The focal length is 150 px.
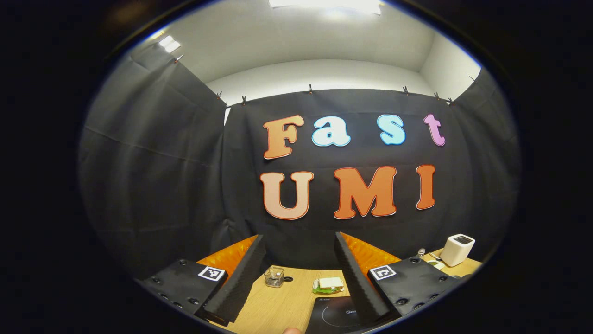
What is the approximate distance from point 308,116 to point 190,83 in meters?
0.826

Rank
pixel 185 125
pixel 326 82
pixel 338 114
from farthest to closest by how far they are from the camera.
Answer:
pixel 326 82 → pixel 338 114 → pixel 185 125

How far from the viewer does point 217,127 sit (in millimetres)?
920

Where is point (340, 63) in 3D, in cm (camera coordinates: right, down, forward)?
(59.9, -162.2, 148.0)

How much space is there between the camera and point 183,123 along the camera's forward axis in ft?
1.934

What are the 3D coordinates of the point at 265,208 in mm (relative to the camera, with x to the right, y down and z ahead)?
(-188, 280, 860)

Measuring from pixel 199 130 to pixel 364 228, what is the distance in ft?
3.811

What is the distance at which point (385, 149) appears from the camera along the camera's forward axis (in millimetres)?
749

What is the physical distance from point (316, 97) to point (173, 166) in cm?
101.0

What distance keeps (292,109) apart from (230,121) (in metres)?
0.488

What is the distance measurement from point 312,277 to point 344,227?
0.384 meters

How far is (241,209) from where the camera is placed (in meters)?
0.897

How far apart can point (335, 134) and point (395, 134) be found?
394 millimetres

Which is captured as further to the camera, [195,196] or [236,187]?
[236,187]

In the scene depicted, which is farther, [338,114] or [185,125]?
[338,114]

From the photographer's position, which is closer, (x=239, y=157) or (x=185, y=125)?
(x=185, y=125)

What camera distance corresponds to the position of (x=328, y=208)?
2.523 feet

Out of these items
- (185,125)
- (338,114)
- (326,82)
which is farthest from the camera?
(326,82)

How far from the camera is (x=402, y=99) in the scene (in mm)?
775

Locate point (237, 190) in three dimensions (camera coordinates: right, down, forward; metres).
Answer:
(-0.395, 0.174, 0.932)

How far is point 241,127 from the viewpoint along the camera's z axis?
3.319 feet

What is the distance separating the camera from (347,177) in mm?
769

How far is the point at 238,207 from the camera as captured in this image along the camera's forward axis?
2.938 feet
